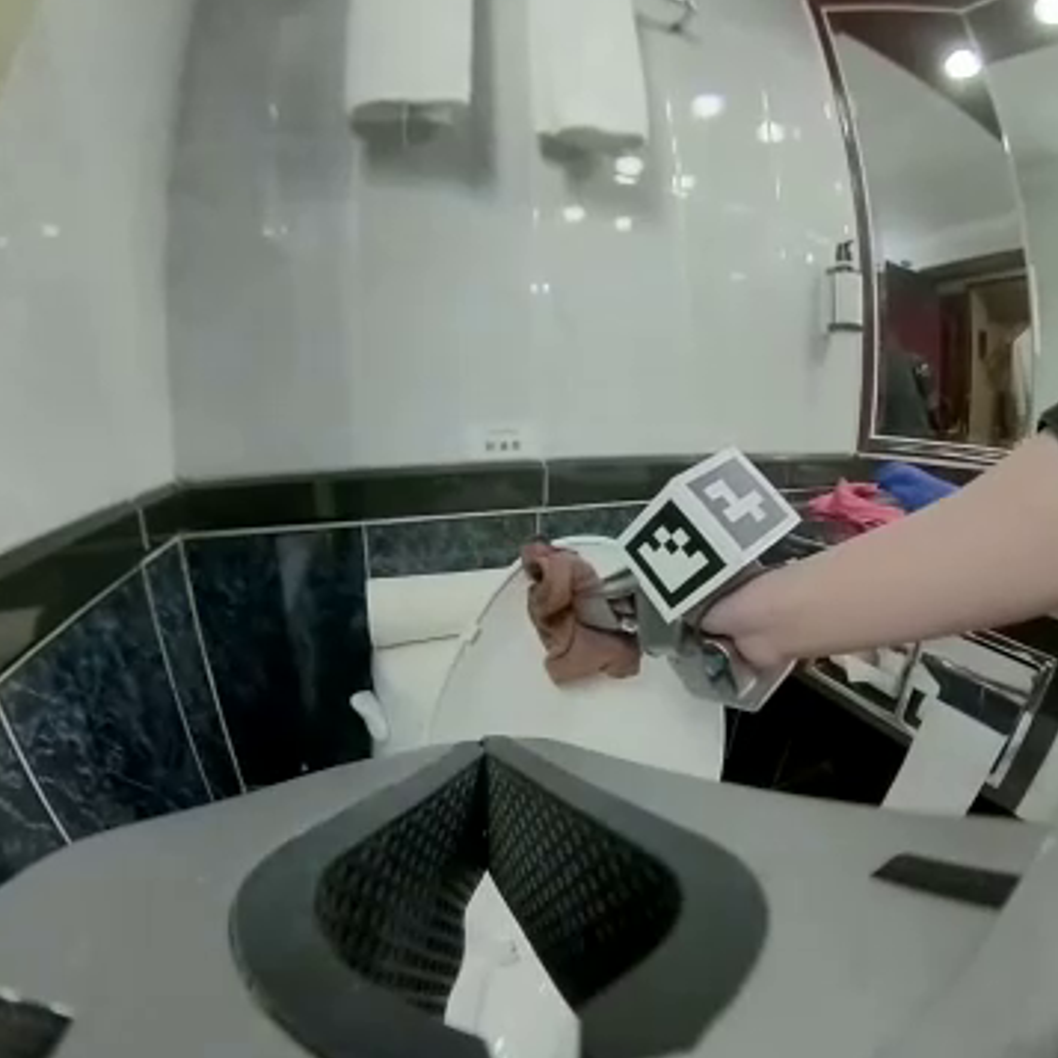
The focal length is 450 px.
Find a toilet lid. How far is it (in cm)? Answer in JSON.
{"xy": [499, 691], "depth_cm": 39.8}
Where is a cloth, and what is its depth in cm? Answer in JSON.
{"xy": [564, 576], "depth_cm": 38.9}
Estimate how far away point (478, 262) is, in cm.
50.0
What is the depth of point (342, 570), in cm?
53.9
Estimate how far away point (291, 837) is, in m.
0.06
